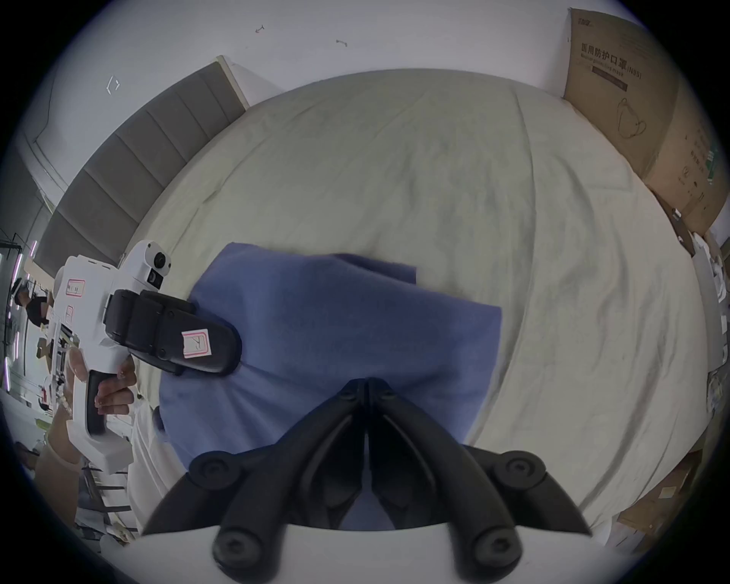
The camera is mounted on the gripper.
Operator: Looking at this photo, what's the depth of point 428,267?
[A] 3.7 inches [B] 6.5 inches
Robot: [B] 6.5 inches
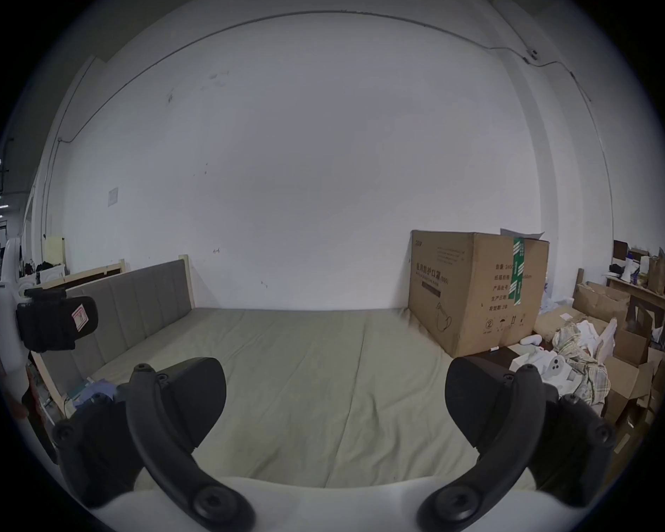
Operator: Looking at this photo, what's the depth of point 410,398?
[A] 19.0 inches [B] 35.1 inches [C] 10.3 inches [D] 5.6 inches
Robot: [A] 19.0 inches
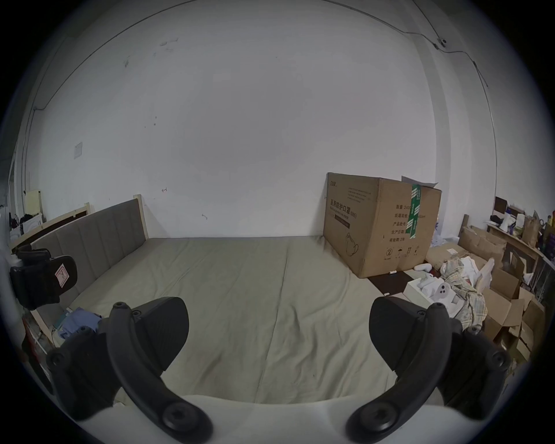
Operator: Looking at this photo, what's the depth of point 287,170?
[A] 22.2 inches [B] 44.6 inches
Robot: [B] 44.6 inches
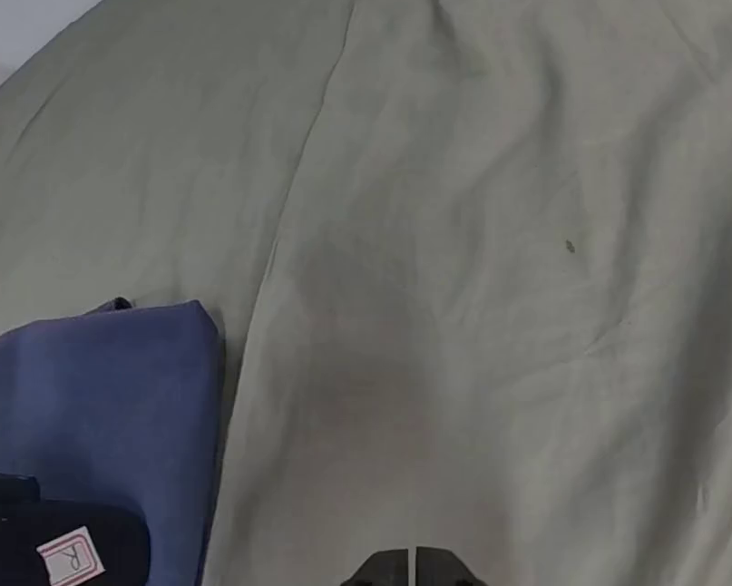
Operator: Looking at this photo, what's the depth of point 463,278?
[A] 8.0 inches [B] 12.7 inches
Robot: [A] 8.0 inches
